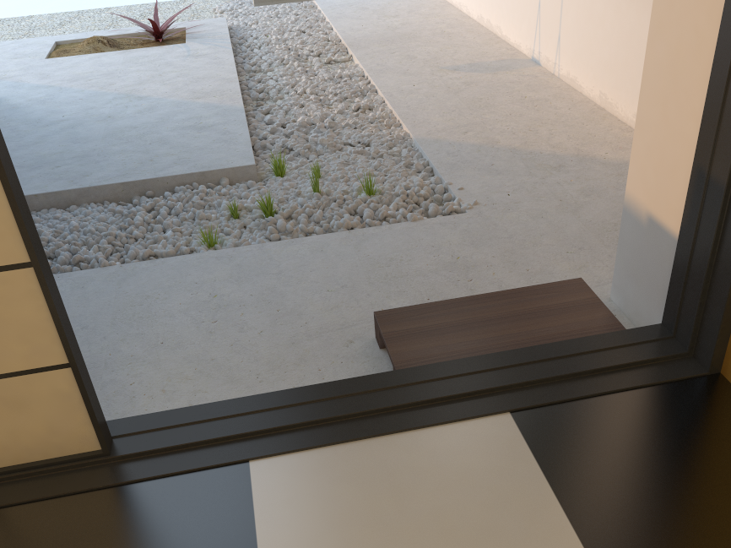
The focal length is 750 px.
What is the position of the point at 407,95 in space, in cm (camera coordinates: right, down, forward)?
(25, -105, 456)

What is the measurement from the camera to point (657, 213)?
216 centimetres

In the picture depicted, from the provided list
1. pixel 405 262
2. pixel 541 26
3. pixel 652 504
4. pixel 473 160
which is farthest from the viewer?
pixel 541 26

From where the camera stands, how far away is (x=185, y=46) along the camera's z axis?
572 cm

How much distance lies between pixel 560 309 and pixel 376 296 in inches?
25.7

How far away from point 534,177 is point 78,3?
10294mm

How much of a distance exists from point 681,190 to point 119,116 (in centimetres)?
333

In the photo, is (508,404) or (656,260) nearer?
(508,404)

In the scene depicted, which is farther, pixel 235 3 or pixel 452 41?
pixel 235 3

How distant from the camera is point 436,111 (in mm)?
4279

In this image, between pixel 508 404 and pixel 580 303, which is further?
pixel 580 303

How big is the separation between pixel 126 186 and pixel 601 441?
8.51 ft

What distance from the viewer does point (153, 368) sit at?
236cm

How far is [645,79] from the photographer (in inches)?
84.4

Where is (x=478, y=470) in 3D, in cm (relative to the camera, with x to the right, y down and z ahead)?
(26, 46, 170)

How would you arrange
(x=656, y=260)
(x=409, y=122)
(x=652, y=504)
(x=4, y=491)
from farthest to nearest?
(x=409, y=122)
(x=656, y=260)
(x=4, y=491)
(x=652, y=504)

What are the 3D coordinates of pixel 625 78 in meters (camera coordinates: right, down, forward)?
(1.32, -0.98, 3.88)

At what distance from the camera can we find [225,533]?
1587 millimetres

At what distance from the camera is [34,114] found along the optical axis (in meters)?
4.53

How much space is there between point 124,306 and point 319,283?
71 centimetres

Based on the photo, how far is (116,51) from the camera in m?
5.72

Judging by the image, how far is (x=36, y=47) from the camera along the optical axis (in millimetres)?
5985

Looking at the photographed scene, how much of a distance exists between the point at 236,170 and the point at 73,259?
3.06 ft
